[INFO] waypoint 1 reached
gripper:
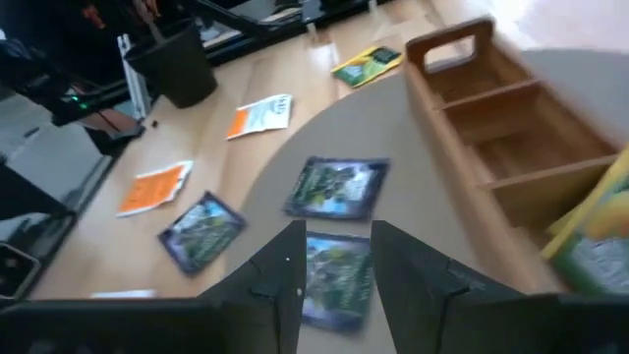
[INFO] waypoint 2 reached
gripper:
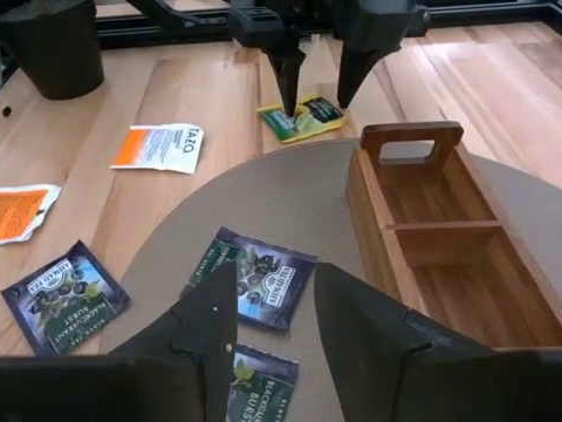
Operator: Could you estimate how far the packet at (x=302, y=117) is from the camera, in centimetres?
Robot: 38.9 cm.
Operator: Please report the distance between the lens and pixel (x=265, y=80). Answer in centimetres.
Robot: 44.9 cm.
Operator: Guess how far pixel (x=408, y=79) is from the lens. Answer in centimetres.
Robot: 44.7 cm.
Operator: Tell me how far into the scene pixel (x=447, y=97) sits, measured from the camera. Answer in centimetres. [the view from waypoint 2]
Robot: 42.1 cm.
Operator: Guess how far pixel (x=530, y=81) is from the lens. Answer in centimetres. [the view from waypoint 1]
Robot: 20.7 cm.
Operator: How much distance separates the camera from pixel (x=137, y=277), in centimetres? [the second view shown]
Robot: 26.2 cm.
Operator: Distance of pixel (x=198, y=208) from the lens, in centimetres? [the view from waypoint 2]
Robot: 30.8 cm.
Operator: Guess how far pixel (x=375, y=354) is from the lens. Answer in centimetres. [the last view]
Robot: 7.2 cm.
